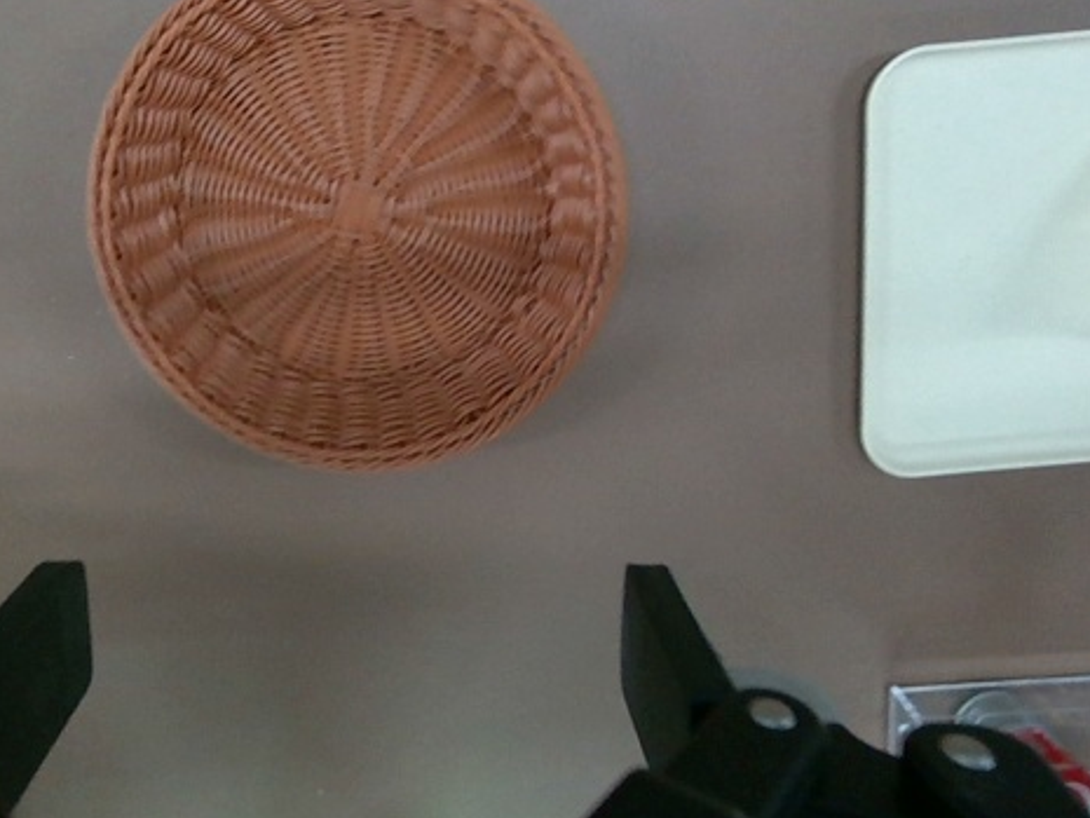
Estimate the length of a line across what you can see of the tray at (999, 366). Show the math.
Physical span ≈ 26.6 cm
Edge pixels: (1017, 38), (1017, 467)
Span in pixels = 467 − 38 = 429 px
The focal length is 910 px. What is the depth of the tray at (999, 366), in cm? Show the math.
Depth = focal length × physical span / span in pixels = 910 × 26.6 / 429 = 56.4 cm
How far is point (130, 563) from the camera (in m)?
0.604
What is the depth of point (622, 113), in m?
0.533
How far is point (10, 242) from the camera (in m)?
0.556
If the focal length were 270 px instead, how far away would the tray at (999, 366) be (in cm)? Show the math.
Depth = focal length × physical span / span in pixels = 270 × 26.6 / 429 = 16.7 cm
